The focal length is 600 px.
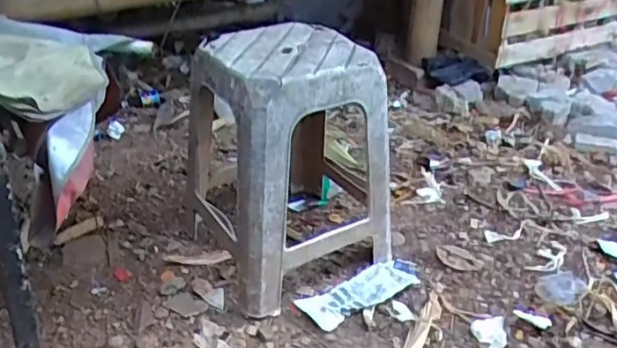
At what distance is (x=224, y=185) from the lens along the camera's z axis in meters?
1.491

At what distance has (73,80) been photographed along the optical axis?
0.878 metres

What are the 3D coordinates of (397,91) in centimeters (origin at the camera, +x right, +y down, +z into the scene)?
(29.8, -27.7, 202.7)

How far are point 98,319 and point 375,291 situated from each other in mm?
531

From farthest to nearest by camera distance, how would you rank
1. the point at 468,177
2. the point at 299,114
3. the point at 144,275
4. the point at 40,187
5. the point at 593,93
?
1. the point at 593,93
2. the point at 468,177
3. the point at 144,275
4. the point at 299,114
5. the point at 40,187

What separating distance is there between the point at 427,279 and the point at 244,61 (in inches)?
22.41

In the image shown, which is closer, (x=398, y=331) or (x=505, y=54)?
(x=398, y=331)

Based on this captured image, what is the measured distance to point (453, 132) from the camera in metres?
1.769

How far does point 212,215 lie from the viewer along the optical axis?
1.240m

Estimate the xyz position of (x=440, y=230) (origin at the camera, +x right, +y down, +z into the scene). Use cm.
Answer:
(30.5, 13.2, 139.8)

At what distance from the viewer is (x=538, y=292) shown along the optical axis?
3.989 ft

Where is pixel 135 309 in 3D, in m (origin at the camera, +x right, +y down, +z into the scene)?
(-0.332, 0.259, 1.156)

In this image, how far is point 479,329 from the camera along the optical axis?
3.671 ft

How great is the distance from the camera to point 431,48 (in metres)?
2.014

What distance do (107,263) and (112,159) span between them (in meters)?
0.462

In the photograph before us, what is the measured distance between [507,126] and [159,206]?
1.036 metres

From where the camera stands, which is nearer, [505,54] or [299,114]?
[299,114]

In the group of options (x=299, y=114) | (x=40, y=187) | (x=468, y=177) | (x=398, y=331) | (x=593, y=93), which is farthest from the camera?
(x=593, y=93)

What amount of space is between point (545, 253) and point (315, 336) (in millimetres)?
562

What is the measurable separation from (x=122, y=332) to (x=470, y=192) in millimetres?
889

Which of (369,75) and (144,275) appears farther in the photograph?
(144,275)

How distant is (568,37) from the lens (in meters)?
1.992

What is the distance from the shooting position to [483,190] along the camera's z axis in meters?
1.527
